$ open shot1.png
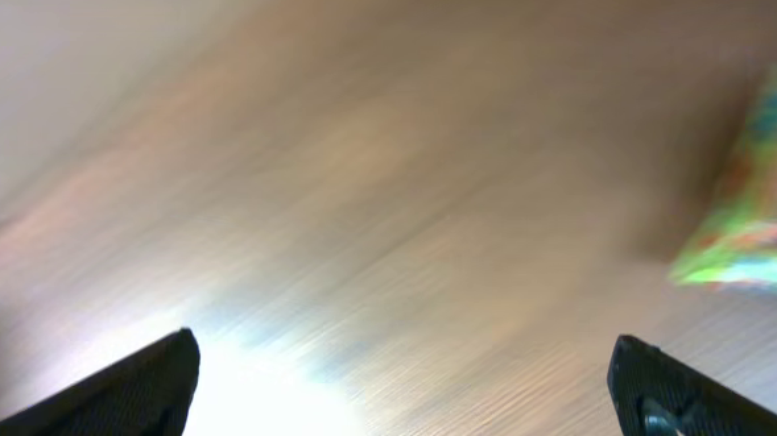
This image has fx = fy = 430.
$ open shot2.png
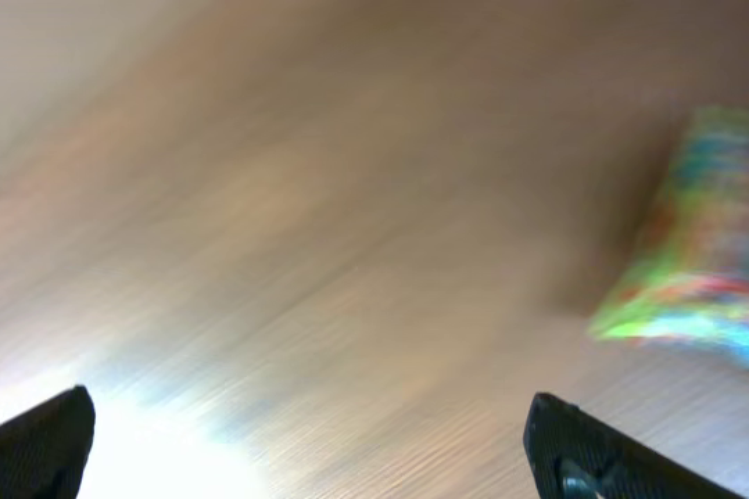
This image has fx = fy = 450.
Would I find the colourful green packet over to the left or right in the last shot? right
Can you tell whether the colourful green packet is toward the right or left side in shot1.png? right
